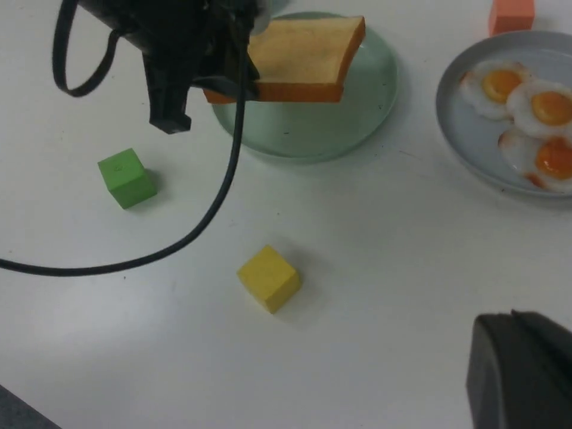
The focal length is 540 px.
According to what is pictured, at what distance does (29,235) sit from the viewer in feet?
1.72

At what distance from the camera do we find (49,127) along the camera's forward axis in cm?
58.8

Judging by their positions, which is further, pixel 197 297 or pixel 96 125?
pixel 96 125

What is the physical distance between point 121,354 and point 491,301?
31.7cm

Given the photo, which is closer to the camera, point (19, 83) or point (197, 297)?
point (197, 297)

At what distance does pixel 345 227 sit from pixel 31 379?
30.3 centimetres

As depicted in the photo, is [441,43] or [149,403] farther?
[441,43]

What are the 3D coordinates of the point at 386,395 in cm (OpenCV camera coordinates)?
(8.0, 14.4, 42.9)

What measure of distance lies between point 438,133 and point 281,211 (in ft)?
0.59

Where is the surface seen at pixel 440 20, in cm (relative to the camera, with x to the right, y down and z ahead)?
(17.5, -22.0, 61.7)

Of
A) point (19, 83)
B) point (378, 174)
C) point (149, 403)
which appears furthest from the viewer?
point (19, 83)

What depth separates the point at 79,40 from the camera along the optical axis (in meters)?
0.65

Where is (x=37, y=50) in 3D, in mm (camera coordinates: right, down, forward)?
(-295, -195, 645)

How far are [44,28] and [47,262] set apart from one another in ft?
1.05

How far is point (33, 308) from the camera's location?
48.8 cm

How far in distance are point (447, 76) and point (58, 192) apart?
1.347 ft

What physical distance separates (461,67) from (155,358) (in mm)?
413

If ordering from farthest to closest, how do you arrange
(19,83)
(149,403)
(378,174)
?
1. (19,83)
2. (378,174)
3. (149,403)

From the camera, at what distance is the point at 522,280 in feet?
1.53

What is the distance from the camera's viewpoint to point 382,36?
613mm

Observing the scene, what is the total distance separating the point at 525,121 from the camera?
0.52 metres

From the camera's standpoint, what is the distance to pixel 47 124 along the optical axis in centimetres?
59.0

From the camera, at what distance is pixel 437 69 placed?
0.58 m
